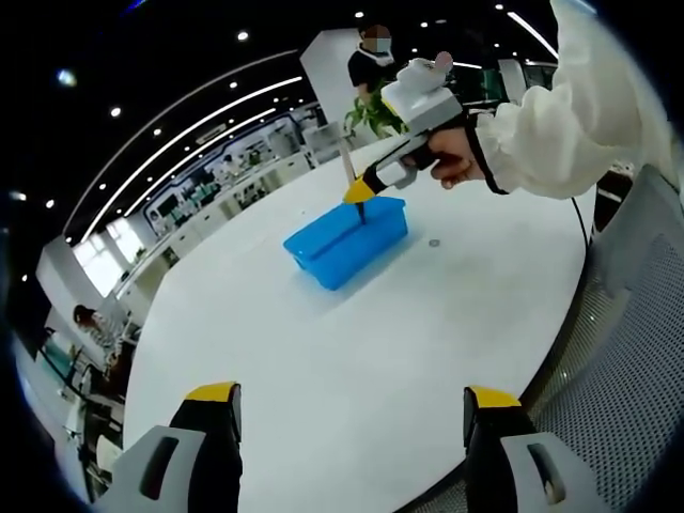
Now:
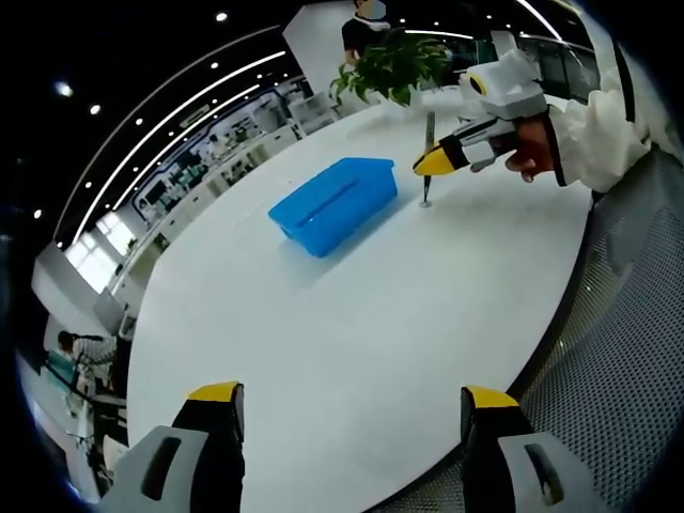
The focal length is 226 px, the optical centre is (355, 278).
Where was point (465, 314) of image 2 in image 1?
[466, 349]
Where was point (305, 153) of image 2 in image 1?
[317, 183]
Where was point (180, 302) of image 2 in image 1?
[188, 319]
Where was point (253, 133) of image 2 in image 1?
[267, 156]
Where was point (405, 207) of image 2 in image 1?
[415, 245]
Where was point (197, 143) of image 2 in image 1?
[211, 161]
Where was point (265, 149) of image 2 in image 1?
[278, 174]
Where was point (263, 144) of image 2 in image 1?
[276, 170]
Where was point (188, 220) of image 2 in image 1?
[199, 238]
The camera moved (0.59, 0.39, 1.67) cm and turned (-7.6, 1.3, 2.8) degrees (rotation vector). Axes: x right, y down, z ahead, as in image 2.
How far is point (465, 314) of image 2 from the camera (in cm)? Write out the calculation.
Match in image 1: (466, 349)
Lens distortion: too large to triangulate
Depth ≈ 17.1 cm
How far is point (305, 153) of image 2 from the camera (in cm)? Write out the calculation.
Match in image 1: (317, 183)
Lens distortion: too large to triangulate
Depth ≈ 69.3 cm
